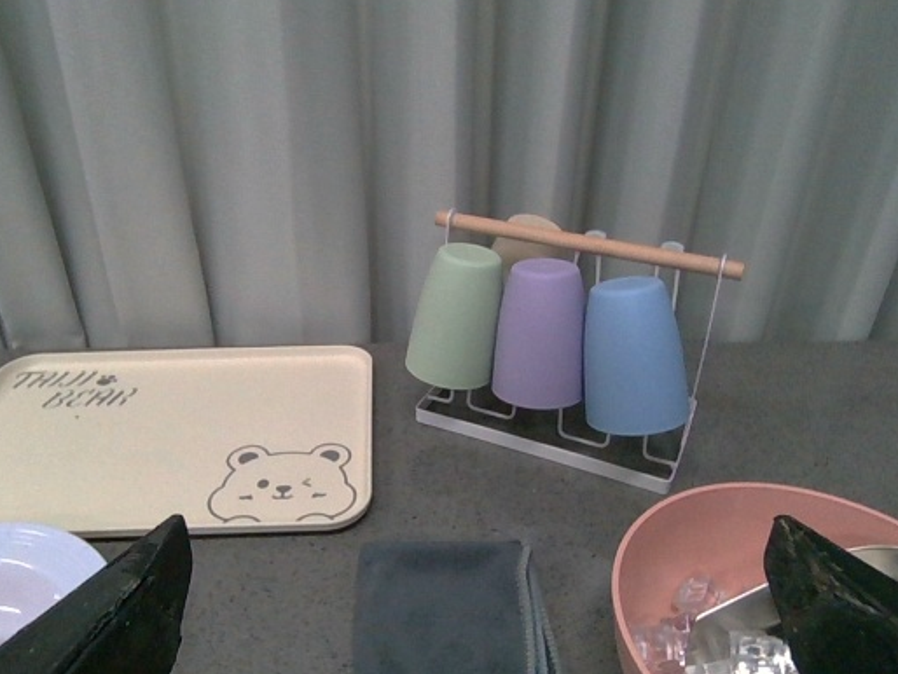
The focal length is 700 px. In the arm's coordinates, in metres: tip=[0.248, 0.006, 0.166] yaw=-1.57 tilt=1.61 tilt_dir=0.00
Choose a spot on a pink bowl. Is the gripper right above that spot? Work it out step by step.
Pink bowl: at (711, 529)
Where the gripper would land: below the picture
Gap right in the picture ≈ 0.172 m
Gap up in the picture ≈ 0.252 m
Picture right, in the arm's axes = (cos(yaw), sin(yaw)) = (cos(-1.57), sin(-1.57)) = (0.001, -1.000)
Picture up, in the arm's axes = (-sin(yaw), cos(yaw)) = (1.000, 0.001)
Move = gap right × picture right + gap up × picture up = 0.172 × (0.001, -1.000) + 0.252 × (1.000, 0.001) = (0.252, -0.172) m
Target = tip + move = (0.248, 0.006) + (0.252, -0.172) = (0.500, -0.166) m
Distance to move = √(0.252² + (-0.172)²) = 0.305 m
Lined up (within 0.02 m)? 0.305 ≥ 0.02, so no
